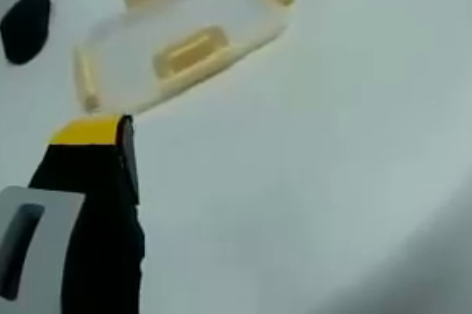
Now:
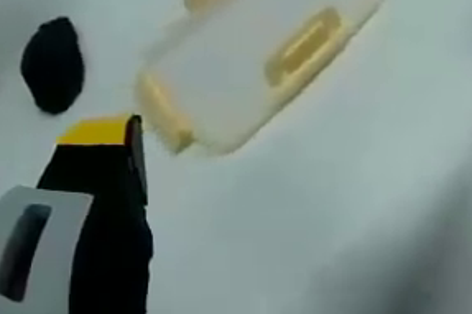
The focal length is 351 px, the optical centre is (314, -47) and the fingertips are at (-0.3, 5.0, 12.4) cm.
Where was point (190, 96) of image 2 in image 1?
[107, 71]
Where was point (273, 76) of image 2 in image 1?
[161, 70]
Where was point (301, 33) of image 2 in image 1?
[189, 41]
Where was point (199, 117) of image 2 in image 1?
[107, 89]
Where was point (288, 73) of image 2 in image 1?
[174, 71]
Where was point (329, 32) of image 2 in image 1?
[215, 46]
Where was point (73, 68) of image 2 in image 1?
[39, 33]
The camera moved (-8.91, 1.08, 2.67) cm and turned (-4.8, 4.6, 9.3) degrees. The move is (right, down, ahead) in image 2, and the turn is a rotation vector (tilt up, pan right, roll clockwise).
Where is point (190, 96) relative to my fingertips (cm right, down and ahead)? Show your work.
Same point in image 1: (107, 71)
Lens distortion: too large to triangulate
Depth by eye ≈ 21.4 cm
Right of the camera ≈ -8.5 cm
Down from the camera ≈ 9.7 cm
Offset = (right, down, depth) − fingertips = (-8.5, 9.7, 21.4) − (-0.3, 5.0, 12.4) = (-8.2, 4.7, 9.0) cm
Between the fingers? no
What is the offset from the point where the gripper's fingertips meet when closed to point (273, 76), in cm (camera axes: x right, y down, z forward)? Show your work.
Same point in image 1: (161, 70)
Lens distortion: too large to triangulate
Depth by eye ≈ 19.2 cm
Right of the camera ≈ -2.4 cm
Down from the camera ≈ 7.1 cm
Offset = (right, down, depth) − fingertips = (-2.4, 7.1, 19.2) − (-0.3, 5.0, 12.4) = (-2.1, 2.1, 6.8) cm
Between the fingers? no
